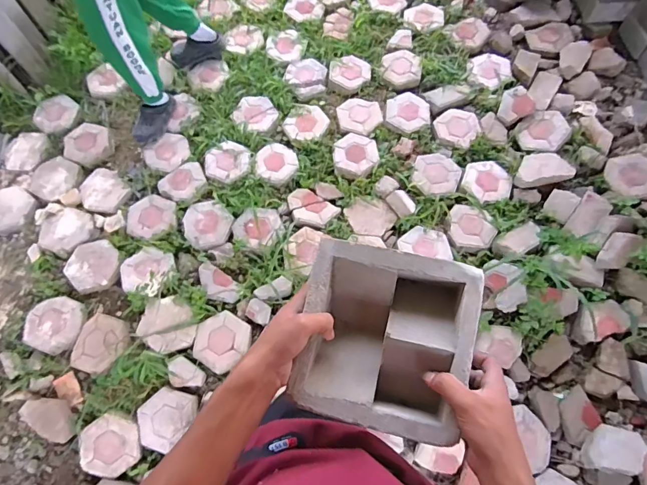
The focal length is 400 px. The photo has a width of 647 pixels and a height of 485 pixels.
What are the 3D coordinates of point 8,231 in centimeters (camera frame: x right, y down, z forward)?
(-132.9, -4.5, 168.6)

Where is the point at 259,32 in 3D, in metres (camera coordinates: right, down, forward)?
(-0.328, -1.079, 2.052)

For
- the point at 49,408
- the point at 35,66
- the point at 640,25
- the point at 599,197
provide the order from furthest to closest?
the point at 35,66 > the point at 640,25 > the point at 599,197 > the point at 49,408

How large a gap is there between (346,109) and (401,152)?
33.2cm

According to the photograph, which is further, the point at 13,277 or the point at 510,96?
the point at 510,96

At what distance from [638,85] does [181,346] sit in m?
2.268

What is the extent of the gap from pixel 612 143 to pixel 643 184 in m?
0.233

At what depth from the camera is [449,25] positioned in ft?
6.464

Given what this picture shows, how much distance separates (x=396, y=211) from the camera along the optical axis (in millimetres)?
1666

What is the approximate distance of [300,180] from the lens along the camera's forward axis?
1737 mm

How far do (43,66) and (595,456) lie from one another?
2.959m

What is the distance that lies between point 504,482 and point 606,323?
137.0cm

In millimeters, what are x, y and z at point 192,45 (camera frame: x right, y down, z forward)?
(-625, -938, 1906)

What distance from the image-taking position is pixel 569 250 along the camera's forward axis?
147.6cm

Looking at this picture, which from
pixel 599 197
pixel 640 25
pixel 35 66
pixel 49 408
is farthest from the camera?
pixel 35 66

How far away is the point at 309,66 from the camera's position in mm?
1963

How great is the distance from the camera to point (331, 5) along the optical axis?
82.62 inches

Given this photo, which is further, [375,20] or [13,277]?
[375,20]

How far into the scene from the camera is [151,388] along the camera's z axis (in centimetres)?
141.1

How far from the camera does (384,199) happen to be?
66.30 inches

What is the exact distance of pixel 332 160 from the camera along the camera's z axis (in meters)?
1.740

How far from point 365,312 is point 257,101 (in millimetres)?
1594
